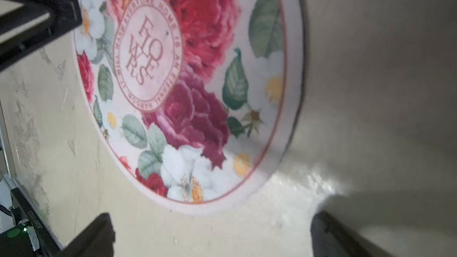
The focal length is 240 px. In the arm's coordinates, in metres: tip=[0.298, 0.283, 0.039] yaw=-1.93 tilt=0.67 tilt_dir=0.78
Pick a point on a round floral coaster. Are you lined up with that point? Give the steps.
Round floral coaster: pixel (187, 42)
Spot straight below the gripper: (249, 194)
Gap right in the picture ~ -0.038 m
Gap up in the picture ~ 0.069 m
Picture right, in the arm's axes = (cos(yaw), sin(yaw)) = (cos(-1.93), sin(-1.93)) = (-0.352, -0.936)
Picture up, in the arm's axes = (-sin(yaw), cos(yaw)) = (0.936, -0.352)
Move = gap right * picture right + gap up * picture up = -0.038 * (-0.352, -0.936) + 0.069 * (0.936, -0.352) = (0.078, 0.011) m
Target = tip + move = (0.298, 0.283) + (0.078, 0.011) = (0.376, 0.294) m
Length of the move = sqrt(0.078**2 + 0.011**2) = 0.079 m
Lined up (within 0.02 m)? 0.079 >= 0.02, so no
